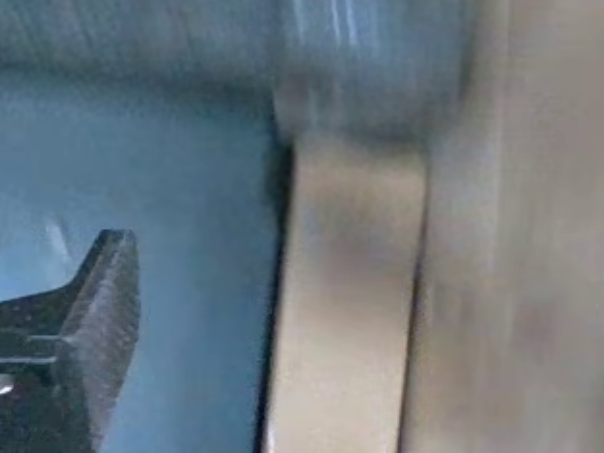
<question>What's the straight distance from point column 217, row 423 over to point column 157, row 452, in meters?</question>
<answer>Estimated: 0.026 meters.</answer>
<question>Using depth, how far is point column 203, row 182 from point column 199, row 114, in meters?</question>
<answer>roughly 0.026 meters</answer>
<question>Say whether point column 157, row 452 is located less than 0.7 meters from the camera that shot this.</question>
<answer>Yes</answer>
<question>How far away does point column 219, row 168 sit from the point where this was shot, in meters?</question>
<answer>That's 0.330 meters.</answer>
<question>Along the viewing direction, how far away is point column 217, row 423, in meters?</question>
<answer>0.334 meters, roughly.</answer>
